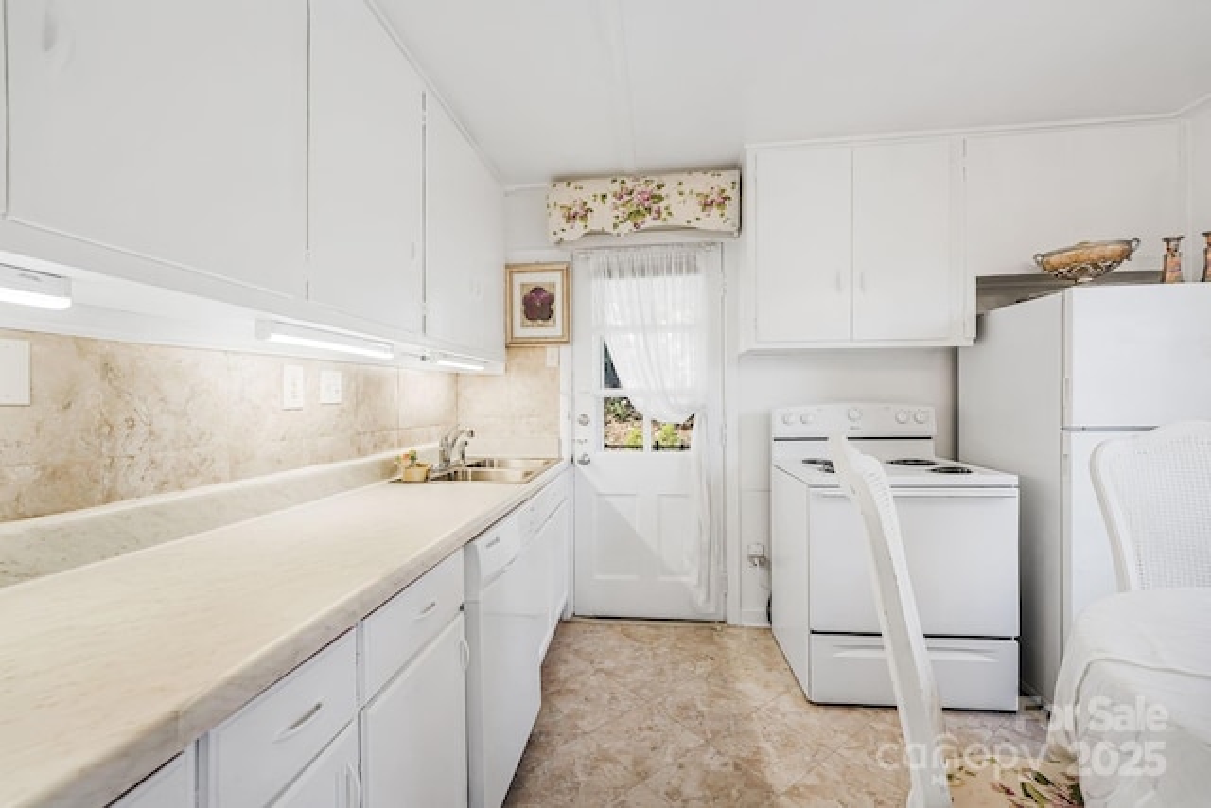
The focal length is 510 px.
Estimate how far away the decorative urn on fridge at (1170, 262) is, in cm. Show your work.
Opposite edges: (1172, 235), (1171, 283)
Real size ~ 19.2 cm
Size in pixels = sqrt((1172 - 1171)**2 + (283 - 235)**2) = 48 px
Distance from the camera = focal length * real size / size in pixels = 510 * 19.2 / 48 = 204.0 cm
